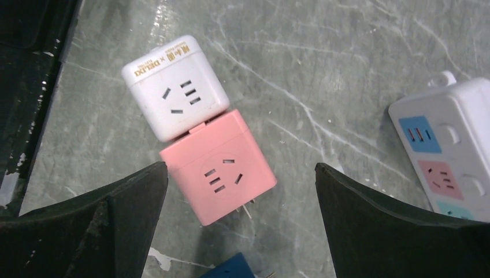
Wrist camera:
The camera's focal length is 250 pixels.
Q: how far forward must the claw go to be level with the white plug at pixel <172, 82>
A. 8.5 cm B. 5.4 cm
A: B. 5.4 cm
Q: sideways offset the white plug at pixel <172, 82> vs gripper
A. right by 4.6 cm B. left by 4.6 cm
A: B. left by 4.6 cm
